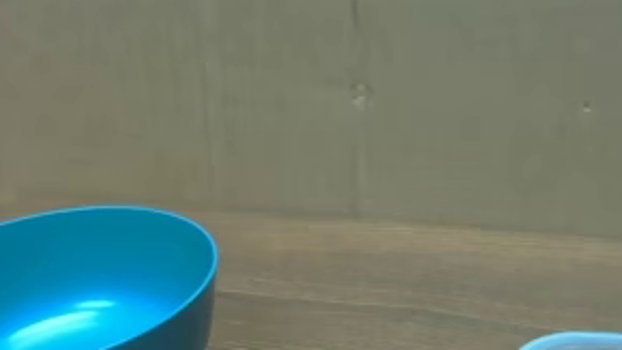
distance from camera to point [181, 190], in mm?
That's 700 mm.
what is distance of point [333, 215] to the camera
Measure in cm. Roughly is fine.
I'd say 66 cm.
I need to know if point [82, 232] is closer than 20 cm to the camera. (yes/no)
no
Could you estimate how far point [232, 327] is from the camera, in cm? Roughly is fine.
I'd estimate 48 cm.
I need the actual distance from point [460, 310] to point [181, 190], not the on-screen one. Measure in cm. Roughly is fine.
Straight line: 33 cm.
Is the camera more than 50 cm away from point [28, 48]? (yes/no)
yes
